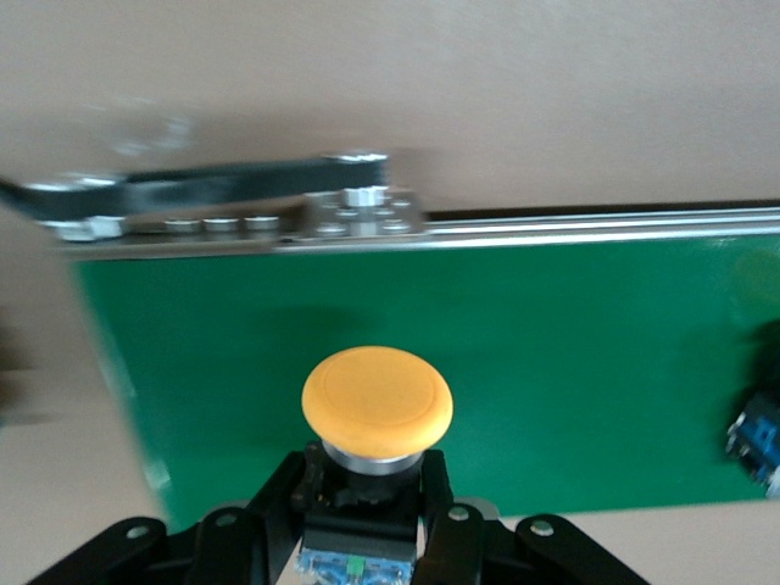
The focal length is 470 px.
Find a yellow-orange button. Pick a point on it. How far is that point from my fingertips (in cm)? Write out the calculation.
Where the fingertips would meet: pixel (364, 476), depth ≈ 16.4 cm
Yellow-orange button: pixel (377, 406), depth ≈ 11.9 cm
Ahead = object depth − fingertip depth = 11.9 − 16.4 = -4.5 cm
Right of the fingertips ≈ 0.6 cm
Down from the fingertips ≈ -3.5 cm
Straight-line distance = √(ahead² + right² + down²) = √((-4.5)² + 0.6² + (-3.5)²) = 5.7 cm
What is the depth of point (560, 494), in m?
0.230
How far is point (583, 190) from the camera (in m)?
0.238
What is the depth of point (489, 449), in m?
0.216
